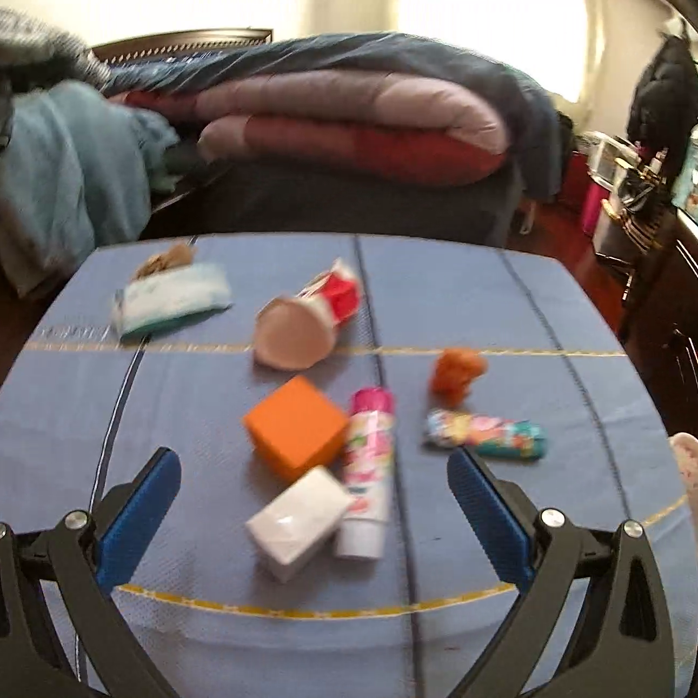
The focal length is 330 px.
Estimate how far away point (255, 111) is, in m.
0.47
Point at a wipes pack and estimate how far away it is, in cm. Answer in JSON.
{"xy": [171, 301], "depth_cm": 22.8}
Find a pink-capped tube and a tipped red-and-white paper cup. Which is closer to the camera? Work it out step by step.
Pink-capped tube: at (365, 470), depth: about 14.4 cm
Tipped red-and-white paper cup: at (303, 326), depth: about 18.5 cm
Compare the depths: 14.4 < 18.5
Closer to the camera: pink-capped tube
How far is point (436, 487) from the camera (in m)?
0.16
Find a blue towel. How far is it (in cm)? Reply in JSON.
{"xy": [67, 174], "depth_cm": 32.7}
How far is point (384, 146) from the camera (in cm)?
38.9
